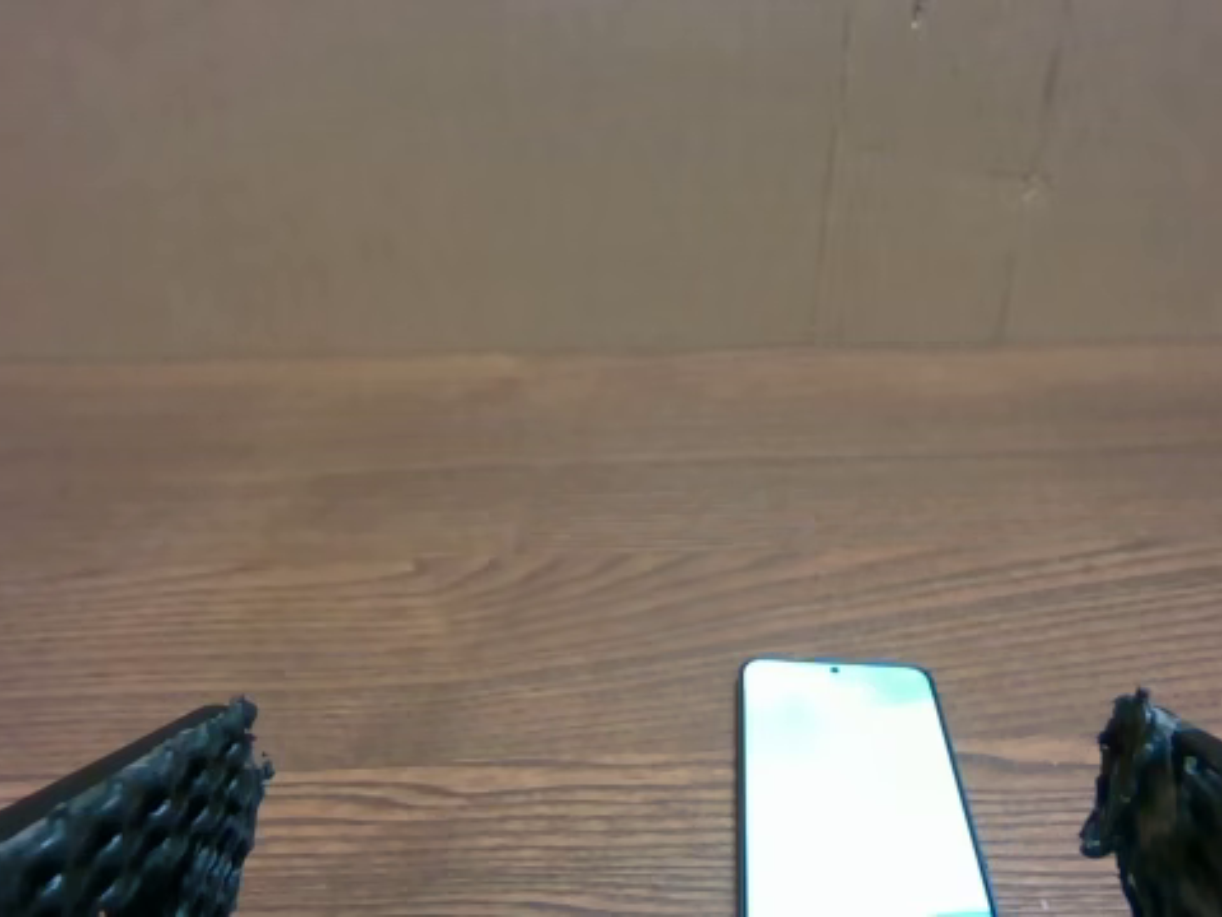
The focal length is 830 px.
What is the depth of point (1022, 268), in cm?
61.1
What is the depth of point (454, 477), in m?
0.470
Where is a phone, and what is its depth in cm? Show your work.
Position in the image: (859, 844)
Opposite edges: (739, 788), (961, 788)
Size in pixels = 961 - 739 = 222 px
Real size: about 7.6 cm
Depth = focal length * real size / size in pixels = 830 * 7.6 / 222 = 28.4 cm
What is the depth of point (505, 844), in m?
0.271
